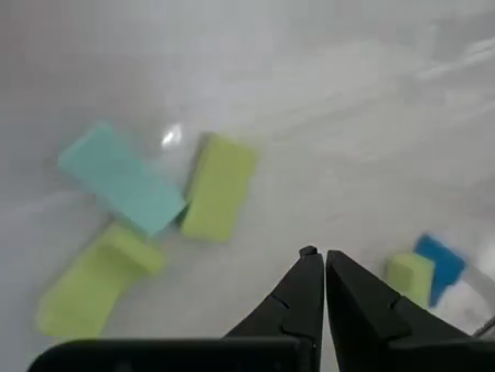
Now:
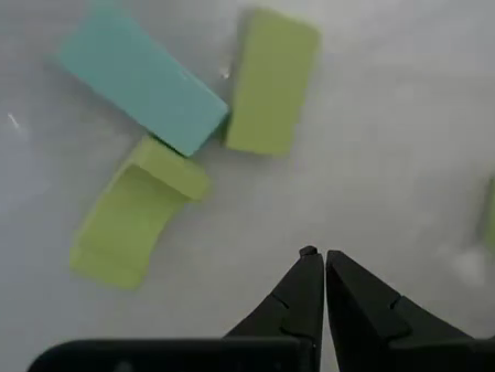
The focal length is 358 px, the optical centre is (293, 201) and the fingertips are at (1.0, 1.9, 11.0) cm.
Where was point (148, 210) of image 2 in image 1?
[111, 280]
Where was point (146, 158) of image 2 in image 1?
[118, 239]
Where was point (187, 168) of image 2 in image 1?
[148, 248]
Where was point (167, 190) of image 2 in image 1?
[130, 264]
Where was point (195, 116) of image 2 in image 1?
[161, 207]
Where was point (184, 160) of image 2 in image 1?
[144, 244]
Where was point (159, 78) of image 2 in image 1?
[138, 178]
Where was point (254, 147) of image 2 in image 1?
[203, 233]
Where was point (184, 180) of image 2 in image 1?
[146, 257]
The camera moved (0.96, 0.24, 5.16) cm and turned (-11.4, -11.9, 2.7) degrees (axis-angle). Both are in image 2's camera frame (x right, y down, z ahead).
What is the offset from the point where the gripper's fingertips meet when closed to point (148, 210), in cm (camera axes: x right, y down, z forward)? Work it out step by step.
In image 1: (111, 280)
Lens distortion: small
Without the rotation = (111, 280) rotated by (11.4, 11.9, -2.7) degrees = (202, 210)
Shift in x = 202 − 148 = 54 px
Pixels from centre = 202 − 293 = -91 px
Depth = (focal length × move right − pixels from centre × move ahead) / shift = (358 × 0.96 − (-91) × 5.16) / 54 = (343.68 − (-469.56)) / 54 = 813.24 / 54 = 15.1 cm
Right of the camera = (x − centre x) × depth / focal length = (148 − 293) × 15.1 / 358 = -6.1 cm
Down from the camera = (y − centre y) × depth / focal length = (210 − 201) × 15.1 / 358 = 0.4 cm
From the fingertips = (right, down, depth) − fingertips = (-6.1, 0.4, 15.1) − (1.0, 1.9, 11.0) = (-7.1, -1.5, 4.1) cm
If I closed now, would that point be between the fingertips? no
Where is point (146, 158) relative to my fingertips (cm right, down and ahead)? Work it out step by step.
In image 1: (118, 239)
Lens distortion: small
Without the rotation = (118, 239) rotated by (11.4, 11.9, -2.7) degrees = (203, 173)
Shift in x = 203 − 146 = 57 px
Pixels from centre = 203 − 293 = -90 px
Depth = (focal length × move right − pixels from centre × move ahead) / shift = (358 × 0.96 − (-90) × 5.16) / 57 = (343.68 − (-464.4)) / 57 = 808.08 / 57 = 14.2 cm
Right of the camera = (x − centre x) × depth / focal length = (146 − 293) × 14.2 / 358 = -5.8 cm
Down from the camera = (y − centre y) × depth / focal length = (158 − 201) × 14.2 / 358 = -1.7 cm
From the fingertips = (right, down, depth) − fingertips = (-5.8, -1.7, 14.2) − (1.0, 1.9, 11.0) = (-6.8, -3.6, 3.2) cm
If I closed now, would that point be between the fingertips? no
